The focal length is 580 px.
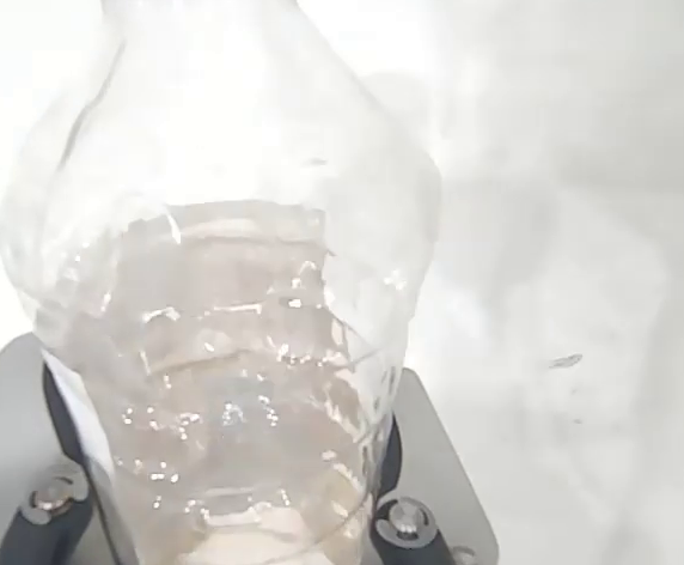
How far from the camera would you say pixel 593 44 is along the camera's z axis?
23.1 cm

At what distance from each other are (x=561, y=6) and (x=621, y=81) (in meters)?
0.034

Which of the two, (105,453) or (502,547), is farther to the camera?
(502,547)

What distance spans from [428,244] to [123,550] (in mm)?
179

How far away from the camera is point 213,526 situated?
89 millimetres

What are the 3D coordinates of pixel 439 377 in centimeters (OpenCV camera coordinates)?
(4.2, 4.1, 25.1)

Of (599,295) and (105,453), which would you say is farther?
(599,295)

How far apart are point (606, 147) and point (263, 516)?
0.202m

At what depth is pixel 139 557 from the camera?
0.292ft

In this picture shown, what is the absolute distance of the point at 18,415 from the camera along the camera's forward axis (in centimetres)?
9.6

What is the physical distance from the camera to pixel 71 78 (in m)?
0.232

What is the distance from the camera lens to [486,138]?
0.236 meters

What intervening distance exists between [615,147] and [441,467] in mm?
172

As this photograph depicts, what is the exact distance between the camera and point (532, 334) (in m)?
0.248

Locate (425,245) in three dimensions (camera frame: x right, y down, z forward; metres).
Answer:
(0.032, -0.014, 0.242)

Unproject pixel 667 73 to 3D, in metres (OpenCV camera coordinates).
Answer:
(0.115, -0.073, 0.233)

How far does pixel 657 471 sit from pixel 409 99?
0.187m

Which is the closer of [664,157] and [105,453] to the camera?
[105,453]

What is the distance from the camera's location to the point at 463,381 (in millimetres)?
251

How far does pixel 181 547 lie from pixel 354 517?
0.103 ft

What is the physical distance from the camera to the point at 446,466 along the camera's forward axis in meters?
0.109
